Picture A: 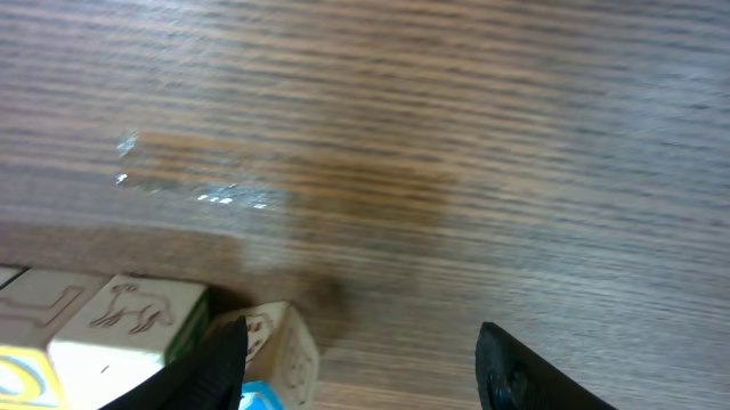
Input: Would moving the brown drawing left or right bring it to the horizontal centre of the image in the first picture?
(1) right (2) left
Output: (1) right
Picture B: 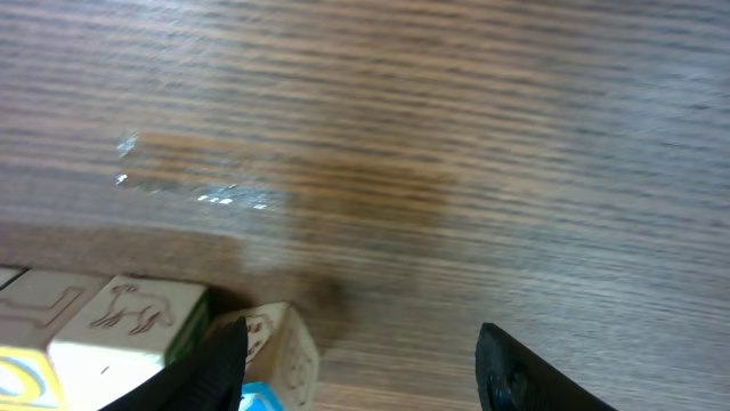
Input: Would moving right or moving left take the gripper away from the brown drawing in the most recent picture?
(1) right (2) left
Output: (1) right
